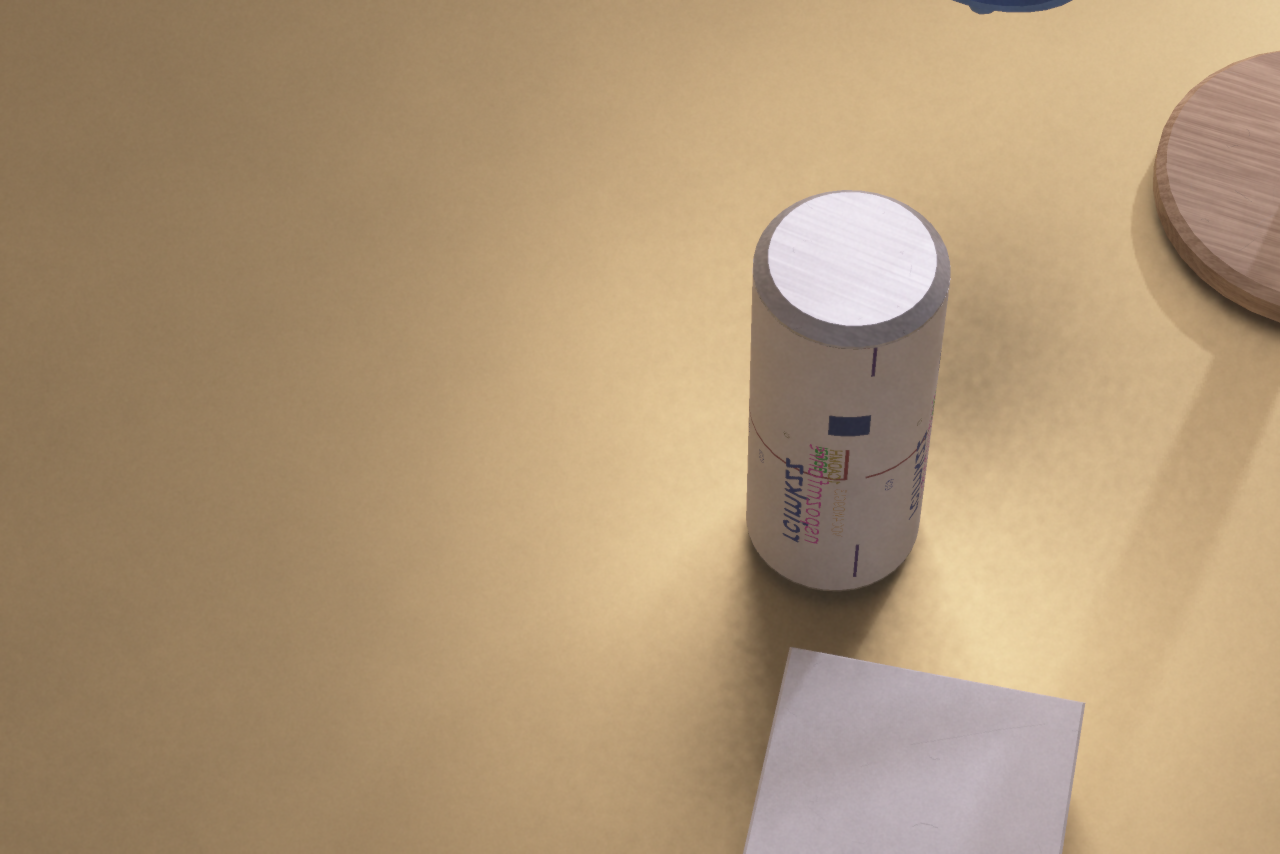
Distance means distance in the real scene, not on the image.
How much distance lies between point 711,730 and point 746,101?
0.797 feet

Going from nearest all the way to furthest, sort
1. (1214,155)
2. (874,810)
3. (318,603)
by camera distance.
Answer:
(874,810) → (318,603) → (1214,155)

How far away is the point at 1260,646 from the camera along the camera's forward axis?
2.661 feet

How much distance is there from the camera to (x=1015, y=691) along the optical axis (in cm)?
75.2

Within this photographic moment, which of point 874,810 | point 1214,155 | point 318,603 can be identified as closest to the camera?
point 874,810

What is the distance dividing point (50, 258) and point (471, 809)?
0.250m

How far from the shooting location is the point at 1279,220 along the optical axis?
2.898 feet

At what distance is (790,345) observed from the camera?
725 millimetres

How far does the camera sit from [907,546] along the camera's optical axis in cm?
81.9

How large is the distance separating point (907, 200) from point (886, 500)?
0.159m

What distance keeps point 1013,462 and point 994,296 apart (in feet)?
0.212

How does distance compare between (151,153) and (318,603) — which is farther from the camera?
(151,153)

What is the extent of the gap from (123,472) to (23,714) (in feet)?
0.288

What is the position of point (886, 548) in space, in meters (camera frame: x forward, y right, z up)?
(0.807, 0.073, -0.036)

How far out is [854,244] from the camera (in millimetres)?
729

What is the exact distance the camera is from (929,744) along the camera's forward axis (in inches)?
29.25

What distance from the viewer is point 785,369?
2.413ft

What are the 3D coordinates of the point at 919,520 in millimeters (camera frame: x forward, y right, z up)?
(824, 85, -28)

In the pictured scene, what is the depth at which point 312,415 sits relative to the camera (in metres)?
0.864

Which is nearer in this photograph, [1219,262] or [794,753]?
[794,753]

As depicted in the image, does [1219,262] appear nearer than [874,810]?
No

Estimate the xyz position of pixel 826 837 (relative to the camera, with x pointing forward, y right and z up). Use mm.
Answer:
(728, 50, -110)

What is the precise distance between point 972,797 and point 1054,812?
0.022 meters
